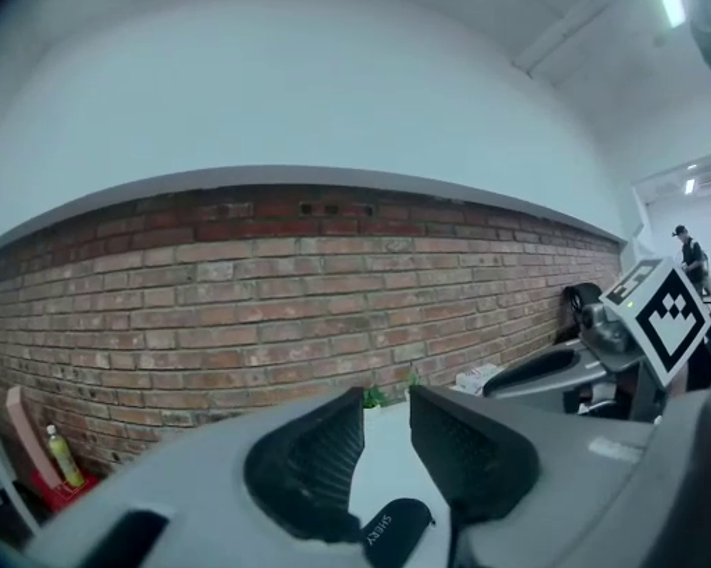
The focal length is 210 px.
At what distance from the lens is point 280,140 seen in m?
0.459

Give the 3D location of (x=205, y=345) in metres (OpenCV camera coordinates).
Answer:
(-0.414, 0.166, 0.509)

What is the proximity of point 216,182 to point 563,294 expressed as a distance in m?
1.633

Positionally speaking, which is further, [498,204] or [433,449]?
[498,204]

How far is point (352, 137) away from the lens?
499 mm

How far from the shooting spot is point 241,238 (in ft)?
1.830

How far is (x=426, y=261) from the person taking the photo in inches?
26.53

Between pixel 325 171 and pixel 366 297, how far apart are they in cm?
36.6

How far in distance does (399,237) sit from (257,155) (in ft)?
1.532

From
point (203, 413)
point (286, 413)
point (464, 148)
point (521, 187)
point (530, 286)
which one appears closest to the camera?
point (286, 413)

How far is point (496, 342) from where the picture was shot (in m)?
0.714

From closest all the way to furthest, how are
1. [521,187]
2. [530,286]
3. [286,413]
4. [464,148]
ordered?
[286,413] → [464,148] → [521,187] → [530,286]

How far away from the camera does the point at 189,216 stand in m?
0.528

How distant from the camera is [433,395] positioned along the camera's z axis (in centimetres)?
8.3

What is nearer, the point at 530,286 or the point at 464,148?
the point at 464,148

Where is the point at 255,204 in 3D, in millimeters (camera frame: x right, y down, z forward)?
(-294, -231, 572)

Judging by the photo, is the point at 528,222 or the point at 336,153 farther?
the point at 528,222

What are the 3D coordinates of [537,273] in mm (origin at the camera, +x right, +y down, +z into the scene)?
(890, -56, 813)

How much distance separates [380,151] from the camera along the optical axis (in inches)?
20.20

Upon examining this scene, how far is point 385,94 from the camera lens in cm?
53.7

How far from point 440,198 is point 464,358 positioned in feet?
1.972

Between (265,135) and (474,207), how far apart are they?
775mm

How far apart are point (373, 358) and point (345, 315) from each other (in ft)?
0.510
